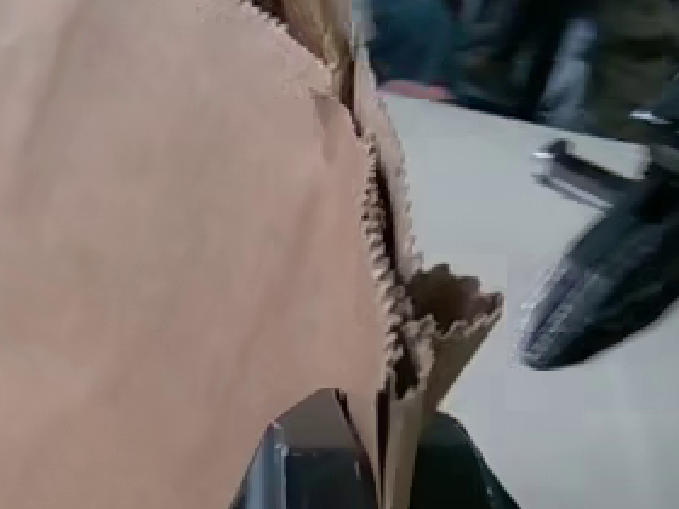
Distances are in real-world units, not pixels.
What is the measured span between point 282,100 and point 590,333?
6.99 inches

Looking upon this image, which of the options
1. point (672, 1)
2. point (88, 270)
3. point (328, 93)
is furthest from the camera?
point (672, 1)

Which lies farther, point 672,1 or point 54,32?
point 672,1

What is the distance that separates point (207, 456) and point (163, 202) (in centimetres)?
3.6

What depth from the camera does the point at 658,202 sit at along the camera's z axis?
282 mm

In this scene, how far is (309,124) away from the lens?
103 millimetres

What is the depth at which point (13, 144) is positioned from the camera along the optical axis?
179 millimetres

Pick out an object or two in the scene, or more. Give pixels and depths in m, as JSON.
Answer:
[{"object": "paper", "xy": [127, 272], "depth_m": 0.139}]

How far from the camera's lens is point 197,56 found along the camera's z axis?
0.410 ft

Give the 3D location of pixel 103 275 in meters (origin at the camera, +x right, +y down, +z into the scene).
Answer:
(-0.036, 0.003, 0.147)

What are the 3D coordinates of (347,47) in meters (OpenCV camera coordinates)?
(0.001, -0.021, 0.101)

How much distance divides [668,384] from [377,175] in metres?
0.35

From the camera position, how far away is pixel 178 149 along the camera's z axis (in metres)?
0.13

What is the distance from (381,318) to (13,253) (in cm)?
12.1

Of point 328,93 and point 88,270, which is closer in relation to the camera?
point 328,93

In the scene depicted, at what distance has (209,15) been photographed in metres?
0.12

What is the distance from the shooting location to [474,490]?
0.236ft

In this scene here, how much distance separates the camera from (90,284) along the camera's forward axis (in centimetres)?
15.0
